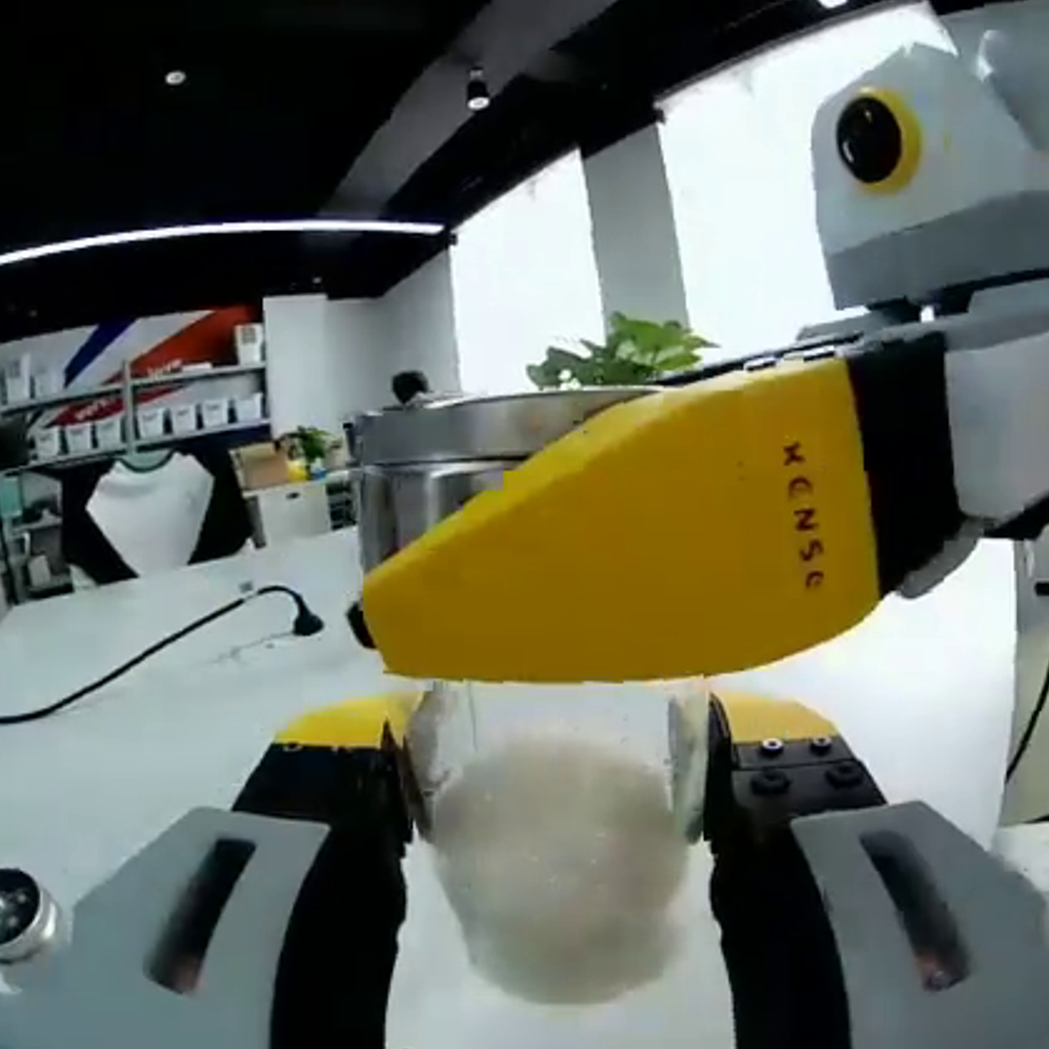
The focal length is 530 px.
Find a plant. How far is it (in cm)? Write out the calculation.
Location: (639, 351)
Opposite edges: (546, 352), (711, 345)
Span in pixels = sqrt((711 - 546)^2 + (352 - 345)^2) = 165 px
Real span ≈ 30.9 cm
Distance from the camera = focal length * real span / span in pixels = 530 * 30.9 / 165 = 99.3 cm
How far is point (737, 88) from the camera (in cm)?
212.3
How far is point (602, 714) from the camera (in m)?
0.07
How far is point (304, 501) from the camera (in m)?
2.58
